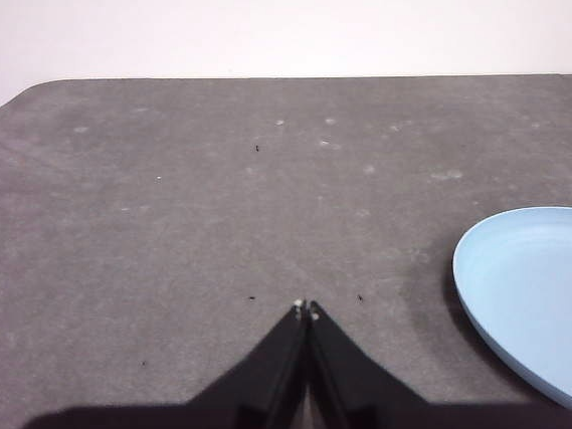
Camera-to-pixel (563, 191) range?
I'd say 42.6 cm.

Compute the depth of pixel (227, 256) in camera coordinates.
Depth: 34.2 cm.

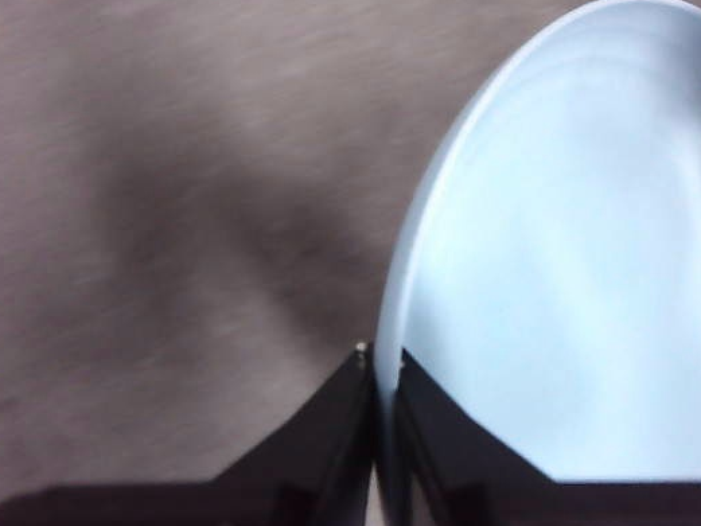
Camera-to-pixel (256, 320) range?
I'd say 29.5 cm.

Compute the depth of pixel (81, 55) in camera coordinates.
Depth: 32.4 cm.

